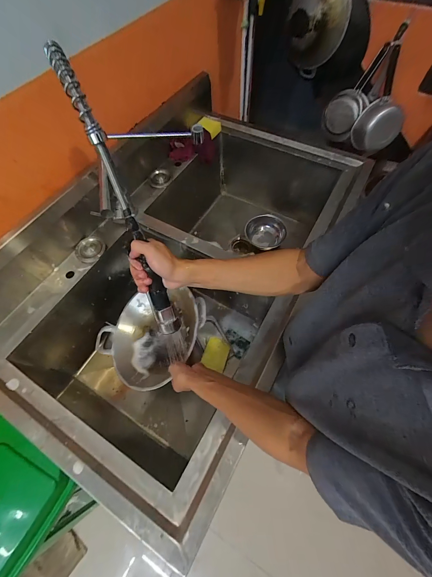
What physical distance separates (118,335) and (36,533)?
1.582 feet

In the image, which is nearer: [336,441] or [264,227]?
[336,441]

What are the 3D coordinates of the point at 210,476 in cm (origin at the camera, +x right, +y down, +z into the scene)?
(-1.0, 35.9, 47.2)

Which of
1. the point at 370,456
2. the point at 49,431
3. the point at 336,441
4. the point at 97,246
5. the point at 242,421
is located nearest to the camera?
the point at 370,456

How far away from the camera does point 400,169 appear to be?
0.274 m

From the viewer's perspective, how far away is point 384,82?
3.257ft

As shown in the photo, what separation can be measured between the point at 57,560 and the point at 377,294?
1675 millimetres

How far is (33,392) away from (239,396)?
1.551 feet

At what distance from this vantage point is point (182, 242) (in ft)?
2.468

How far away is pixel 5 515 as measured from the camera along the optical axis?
1.806ft

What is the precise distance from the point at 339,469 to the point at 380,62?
4.455 ft

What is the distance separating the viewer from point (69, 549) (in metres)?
1.094

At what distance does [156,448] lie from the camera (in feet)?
2.432

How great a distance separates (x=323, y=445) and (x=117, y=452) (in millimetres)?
419

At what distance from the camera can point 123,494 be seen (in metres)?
0.471

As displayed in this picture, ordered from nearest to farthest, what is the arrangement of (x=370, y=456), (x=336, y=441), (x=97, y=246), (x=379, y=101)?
(x=370, y=456) < (x=336, y=441) < (x=97, y=246) < (x=379, y=101)

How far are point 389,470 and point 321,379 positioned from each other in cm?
12.5

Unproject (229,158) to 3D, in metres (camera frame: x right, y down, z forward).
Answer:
(0.059, -0.570, 1.087)

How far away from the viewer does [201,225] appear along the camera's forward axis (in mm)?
1229

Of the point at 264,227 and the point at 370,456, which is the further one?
the point at 264,227

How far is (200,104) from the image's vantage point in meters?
1.011

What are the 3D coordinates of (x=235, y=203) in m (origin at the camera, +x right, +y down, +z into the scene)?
(0.096, -0.413, 1.200)
